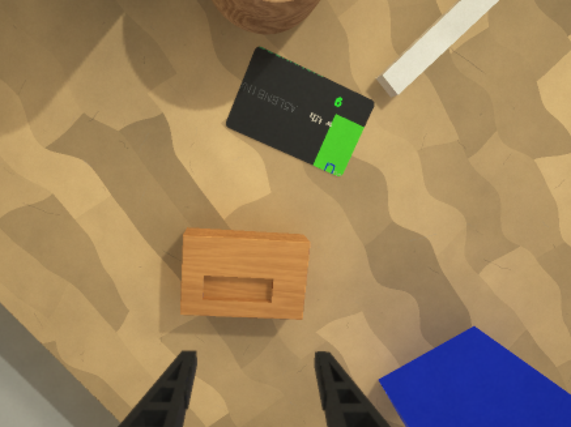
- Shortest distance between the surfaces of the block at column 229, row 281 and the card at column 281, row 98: 46 millimetres
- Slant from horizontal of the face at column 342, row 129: 0°
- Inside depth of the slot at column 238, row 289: 6 millimetres
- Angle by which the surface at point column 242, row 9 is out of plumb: 2°
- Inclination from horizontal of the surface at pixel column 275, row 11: 89°
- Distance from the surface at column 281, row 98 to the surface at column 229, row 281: 124 millimetres
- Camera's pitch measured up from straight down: 12°
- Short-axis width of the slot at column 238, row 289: 16 millimetres
